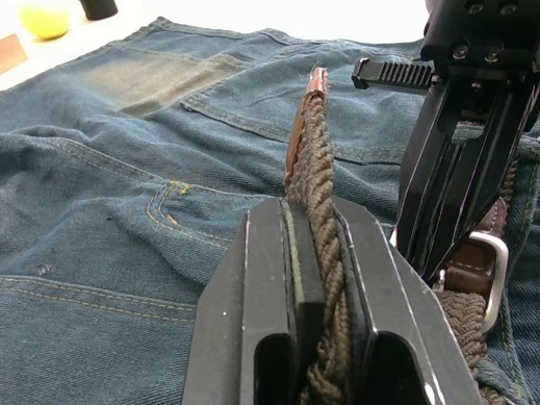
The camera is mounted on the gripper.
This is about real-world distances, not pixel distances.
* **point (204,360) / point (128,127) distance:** 28.9cm
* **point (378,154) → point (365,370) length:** 21.0cm
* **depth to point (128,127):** 31.5cm
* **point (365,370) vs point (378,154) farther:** point (378,154)
